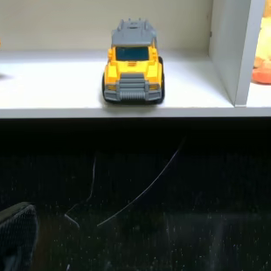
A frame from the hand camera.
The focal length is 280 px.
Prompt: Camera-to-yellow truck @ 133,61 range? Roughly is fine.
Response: From the viewpoint of this photo, the yellow truck @ 133,61 is 11 inches away.

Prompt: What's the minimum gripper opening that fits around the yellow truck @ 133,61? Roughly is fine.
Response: Side to side, the width of the yellow truck @ 133,61 is about 2 inches.

